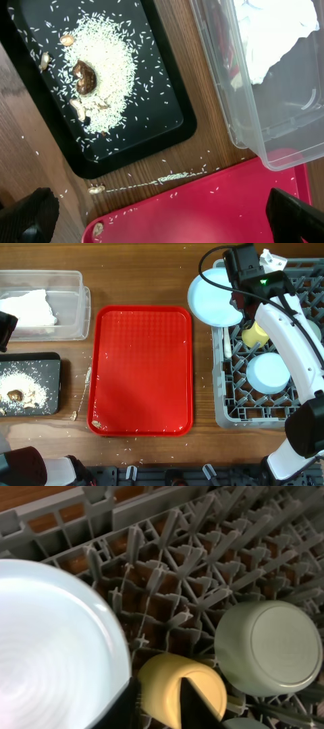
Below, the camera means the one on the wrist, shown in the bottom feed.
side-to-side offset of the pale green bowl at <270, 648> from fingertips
right 112 millimetres

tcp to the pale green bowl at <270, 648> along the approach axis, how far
about 114 millimetres

